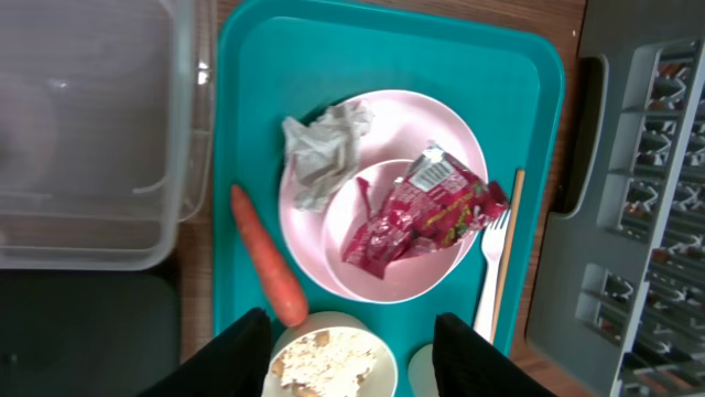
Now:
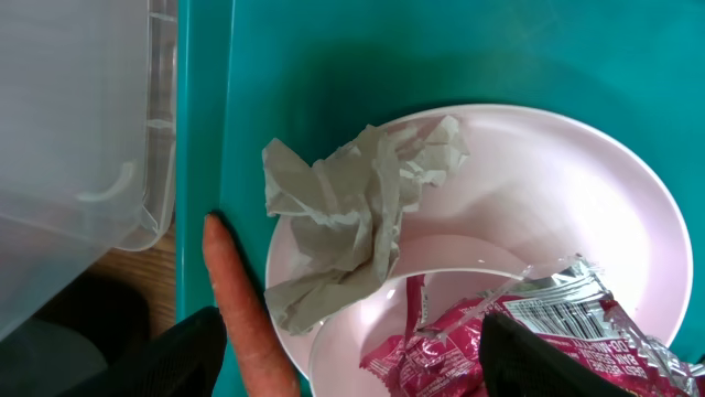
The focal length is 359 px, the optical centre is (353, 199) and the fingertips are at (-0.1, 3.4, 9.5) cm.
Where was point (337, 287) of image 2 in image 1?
[334, 177]
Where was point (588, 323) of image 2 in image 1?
[443, 169]
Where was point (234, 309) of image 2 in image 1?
[253, 232]
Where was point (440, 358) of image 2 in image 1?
[387, 227]
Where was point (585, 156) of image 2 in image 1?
[425, 110]
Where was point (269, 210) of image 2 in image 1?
[292, 151]
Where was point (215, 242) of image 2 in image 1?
[238, 199]
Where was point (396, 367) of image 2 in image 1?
[363, 252]
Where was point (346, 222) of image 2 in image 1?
[333, 145]
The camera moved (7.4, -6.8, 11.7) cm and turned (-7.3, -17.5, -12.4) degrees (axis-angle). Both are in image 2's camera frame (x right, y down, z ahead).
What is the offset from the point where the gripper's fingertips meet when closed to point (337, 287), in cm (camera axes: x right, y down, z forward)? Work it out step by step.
Match in image 1: (334, 177)
Lens distortion: small
With the camera's turn undone = (334, 177) rotated by (7.3, 17.5, 12.4) degrees = (456, 137)
Shift in y = 137 - 287 = -150 px
Pixels from centre = 137 - 199 = -62 px
Depth = (focal length * move down - pixels from centre * move ahead) / shift = (359 * (-6.8) - (-62) * 11.7) / (-150) = (-2441.2 - (-725.4)) / (-150) = -1715.8 / (-150) = 11.4 cm
Right of the camera = (x - centre x) * depth / focal length = (337 - 353) * 11.4 / 359 = -0.5 cm
Down from the camera = (y - centre y) * depth / focal length = (287 - 199) * 11.4 / 359 = 2.8 cm
From the fingertips = (right, down, depth) - fingertips = (-0.5, 2.8, 11.4) - (-0.1, 3.4, 9.5) = (-0.4, -0.6, 1.9) cm
Between the fingers? no
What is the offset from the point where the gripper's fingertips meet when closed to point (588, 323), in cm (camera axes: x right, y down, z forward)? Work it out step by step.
Match in image 1: (443, 169)
Lens distortion: small
With the camera's turn undone = (443, 169) rotated by (7.3, 17.5, 12.4) degrees = (587, 151)
Shift in y = 151 - 323 = -172 px
Pixels from centre = 151 - 199 = -48 px
Depth = (focal length * move down - pixels from centre * move ahead) / shift = (359 * (-6.8) - (-48) * 11.7) / (-172) = (-2441.2 - (-561.6)) / (-172) = -1879.6 / (-172) = 10.9 cm
Right of the camera = (x - centre x) * depth / focal length = (588 - 353) * 10.9 / 359 = 7.1 cm
Down from the camera = (y - centre y) * depth / focal length = (323 - 199) * 10.9 / 359 = 3.8 cm
From the fingertips = (right, down, depth) - fingertips = (7.1, 3.8, 10.9) - (-0.1, 3.4, 9.5) = (7.2, 0.4, 1.4) cm
Between the fingers? no
